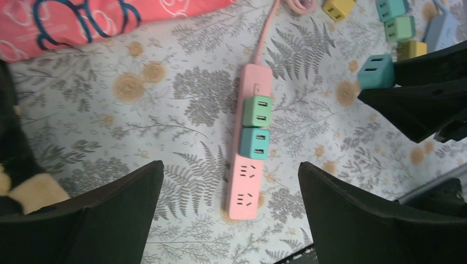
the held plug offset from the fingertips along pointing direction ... 13.6 cm
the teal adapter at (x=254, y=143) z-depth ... 30.1 cm
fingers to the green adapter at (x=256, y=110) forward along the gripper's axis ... 13.6 cm
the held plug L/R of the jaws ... right
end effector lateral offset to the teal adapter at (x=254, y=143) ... right 2.7 cm
